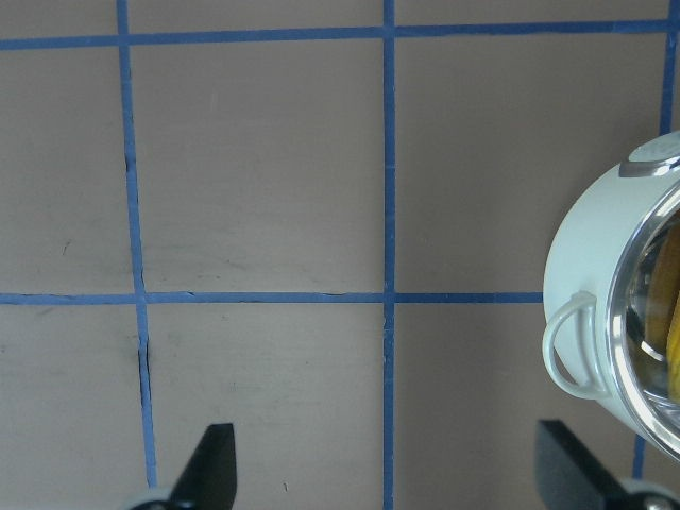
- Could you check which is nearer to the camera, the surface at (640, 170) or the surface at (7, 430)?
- The surface at (640, 170)
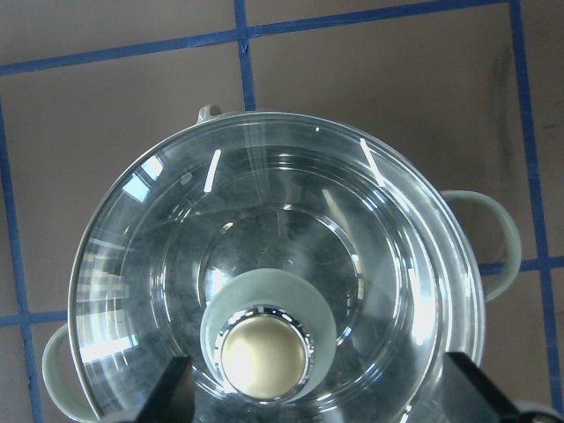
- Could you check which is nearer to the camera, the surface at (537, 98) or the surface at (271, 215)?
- The surface at (271, 215)
